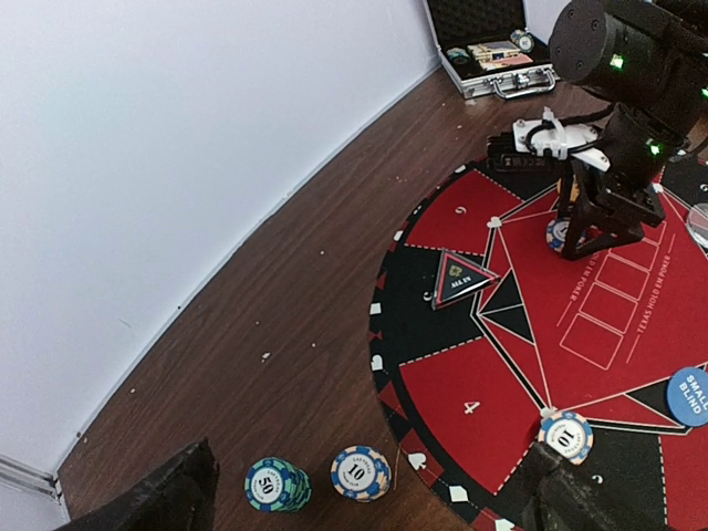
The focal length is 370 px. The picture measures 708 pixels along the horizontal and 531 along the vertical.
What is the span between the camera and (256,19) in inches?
16.52

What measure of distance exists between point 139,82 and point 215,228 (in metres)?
0.23

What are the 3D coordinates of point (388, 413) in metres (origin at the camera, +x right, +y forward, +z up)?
(0.020, 0.289, -0.111)

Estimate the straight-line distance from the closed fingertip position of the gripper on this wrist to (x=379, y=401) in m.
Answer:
0.21

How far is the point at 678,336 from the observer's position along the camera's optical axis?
231 millimetres

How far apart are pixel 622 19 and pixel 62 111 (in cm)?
51.2

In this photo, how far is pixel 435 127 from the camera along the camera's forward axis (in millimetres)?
530

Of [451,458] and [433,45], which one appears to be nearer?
[451,458]

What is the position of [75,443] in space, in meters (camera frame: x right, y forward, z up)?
(-0.417, 0.390, -0.240)

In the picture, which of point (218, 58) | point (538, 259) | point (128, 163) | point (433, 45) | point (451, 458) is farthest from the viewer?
point (433, 45)

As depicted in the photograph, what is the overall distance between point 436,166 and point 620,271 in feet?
0.88

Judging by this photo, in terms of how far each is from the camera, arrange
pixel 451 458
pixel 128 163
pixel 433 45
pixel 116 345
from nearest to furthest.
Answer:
pixel 451 458 → pixel 128 163 → pixel 116 345 → pixel 433 45

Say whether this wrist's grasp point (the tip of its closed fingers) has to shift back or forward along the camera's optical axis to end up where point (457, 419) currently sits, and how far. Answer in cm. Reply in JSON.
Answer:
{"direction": "forward", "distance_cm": 17.4}

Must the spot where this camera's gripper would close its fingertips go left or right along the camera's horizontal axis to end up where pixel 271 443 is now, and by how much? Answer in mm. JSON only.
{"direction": "left", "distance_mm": 85}

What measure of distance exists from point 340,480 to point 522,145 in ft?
0.91

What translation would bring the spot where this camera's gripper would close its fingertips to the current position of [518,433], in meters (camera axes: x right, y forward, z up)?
(0.113, 0.151, -0.063)

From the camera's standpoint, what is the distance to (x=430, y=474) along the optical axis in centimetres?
24.8

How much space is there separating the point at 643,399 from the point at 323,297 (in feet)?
1.04

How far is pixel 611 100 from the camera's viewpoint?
180mm

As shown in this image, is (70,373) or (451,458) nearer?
(451,458)

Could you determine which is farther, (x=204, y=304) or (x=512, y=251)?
(x=204, y=304)

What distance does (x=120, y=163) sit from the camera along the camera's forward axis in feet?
1.22

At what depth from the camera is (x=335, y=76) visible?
54.9 centimetres

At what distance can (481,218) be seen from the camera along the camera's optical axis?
15.10 inches

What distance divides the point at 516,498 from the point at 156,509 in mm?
239

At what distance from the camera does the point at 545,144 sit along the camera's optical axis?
0.759 feet

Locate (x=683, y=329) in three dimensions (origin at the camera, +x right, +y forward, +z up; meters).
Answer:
(0.268, 0.232, -0.044)
